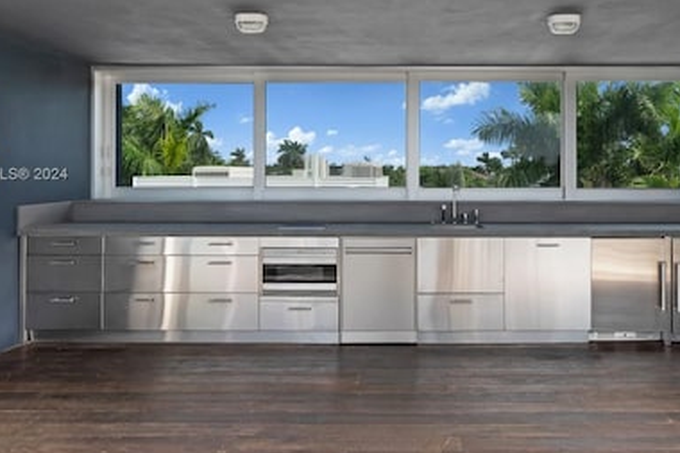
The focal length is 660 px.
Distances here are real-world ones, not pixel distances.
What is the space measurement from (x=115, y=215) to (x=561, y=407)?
4004mm

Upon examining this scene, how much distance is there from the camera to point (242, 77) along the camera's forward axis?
19.2 feet

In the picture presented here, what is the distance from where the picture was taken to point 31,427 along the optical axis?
3.56m

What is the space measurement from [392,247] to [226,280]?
1.29m

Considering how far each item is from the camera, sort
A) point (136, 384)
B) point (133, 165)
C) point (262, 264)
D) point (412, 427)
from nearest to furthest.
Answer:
point (412, 427) < point (136, 384) < point (262, 264) < point (133, 165)

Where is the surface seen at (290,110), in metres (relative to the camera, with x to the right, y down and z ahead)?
(-0.43, -1.04, 5.83)

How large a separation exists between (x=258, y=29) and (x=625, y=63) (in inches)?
127

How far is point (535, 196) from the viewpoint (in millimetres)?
5634

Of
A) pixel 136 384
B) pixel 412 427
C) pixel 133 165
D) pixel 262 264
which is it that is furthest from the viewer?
pixel 133 165

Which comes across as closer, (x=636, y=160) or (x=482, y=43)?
(x=482, y=43)

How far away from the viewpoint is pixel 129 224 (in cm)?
571

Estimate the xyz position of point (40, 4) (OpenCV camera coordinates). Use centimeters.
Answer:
(-167, -125, 381)

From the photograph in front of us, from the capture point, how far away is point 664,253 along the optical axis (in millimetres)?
4744

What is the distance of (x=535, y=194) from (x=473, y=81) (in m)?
1.14

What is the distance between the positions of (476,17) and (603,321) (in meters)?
2.53

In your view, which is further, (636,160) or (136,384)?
(636,160)

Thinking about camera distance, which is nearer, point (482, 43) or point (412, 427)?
point (412, 427)

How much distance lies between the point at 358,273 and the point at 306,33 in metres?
1.82

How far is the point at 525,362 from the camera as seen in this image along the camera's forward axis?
14.5 ft

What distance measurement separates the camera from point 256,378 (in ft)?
13.9

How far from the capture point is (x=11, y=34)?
468cm

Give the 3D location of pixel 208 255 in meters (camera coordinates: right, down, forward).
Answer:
(-0.98, 0.21, 5.15)

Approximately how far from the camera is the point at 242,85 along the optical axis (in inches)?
231
